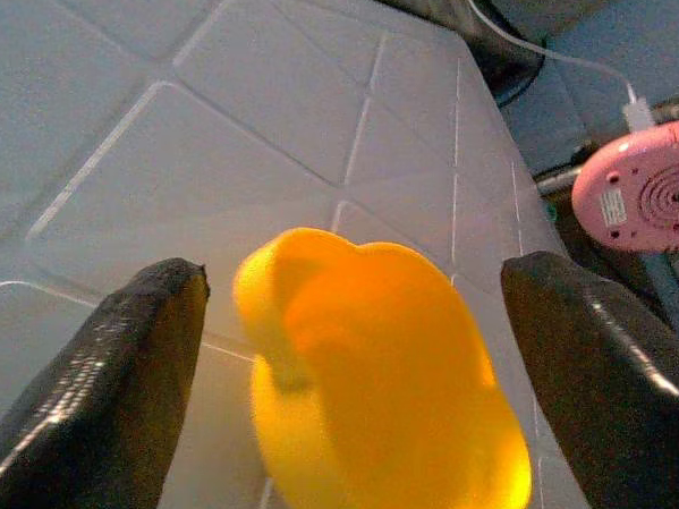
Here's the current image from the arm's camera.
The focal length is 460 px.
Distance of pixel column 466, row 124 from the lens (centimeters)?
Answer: 34.5 centimeters
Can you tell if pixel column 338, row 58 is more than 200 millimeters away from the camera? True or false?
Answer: true
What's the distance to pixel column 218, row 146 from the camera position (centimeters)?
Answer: 17.1 centimeters
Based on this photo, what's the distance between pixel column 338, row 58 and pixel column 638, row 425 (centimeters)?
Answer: 23.2 centimeters
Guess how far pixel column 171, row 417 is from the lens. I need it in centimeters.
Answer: 7.7 centimeters
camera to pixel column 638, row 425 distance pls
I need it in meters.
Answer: 0.061 meters
